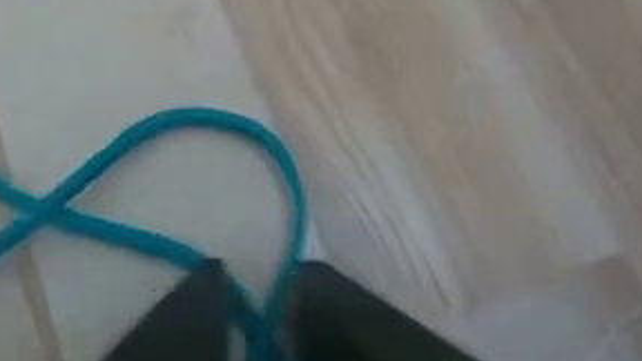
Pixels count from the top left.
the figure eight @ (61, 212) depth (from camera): 108 millimeters.
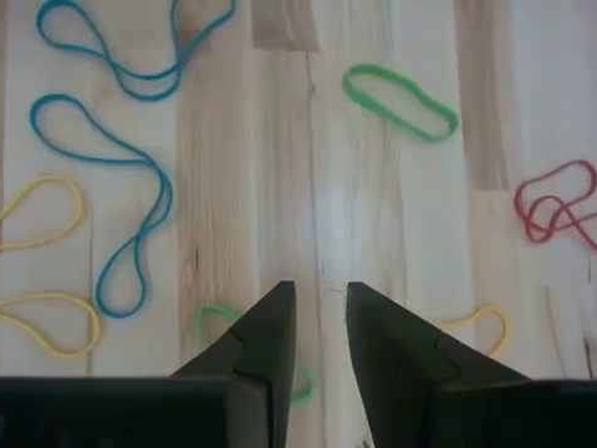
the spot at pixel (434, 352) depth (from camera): 68 millimeters.
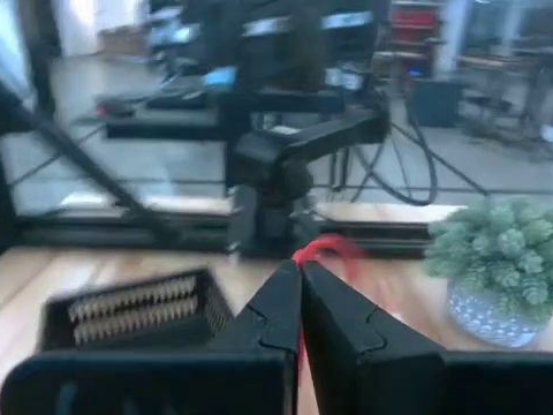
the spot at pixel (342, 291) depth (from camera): 84 millimeters.
